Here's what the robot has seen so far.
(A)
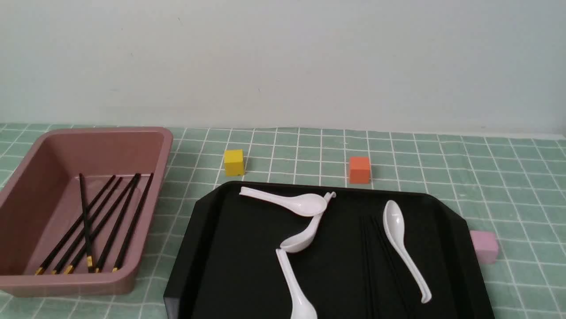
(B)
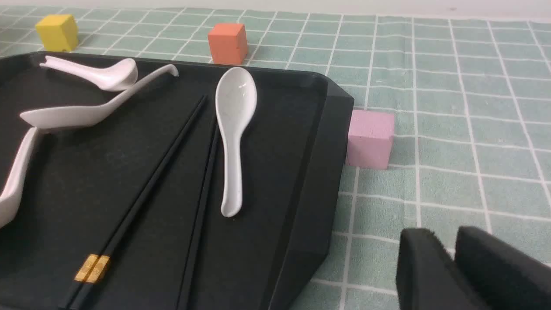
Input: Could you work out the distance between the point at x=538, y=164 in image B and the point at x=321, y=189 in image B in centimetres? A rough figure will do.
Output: 19 cm
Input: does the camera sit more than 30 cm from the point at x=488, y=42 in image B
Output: yep
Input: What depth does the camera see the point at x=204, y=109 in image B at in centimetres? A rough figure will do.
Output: 39 cm
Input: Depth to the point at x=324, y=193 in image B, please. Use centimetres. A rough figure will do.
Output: 27 cm
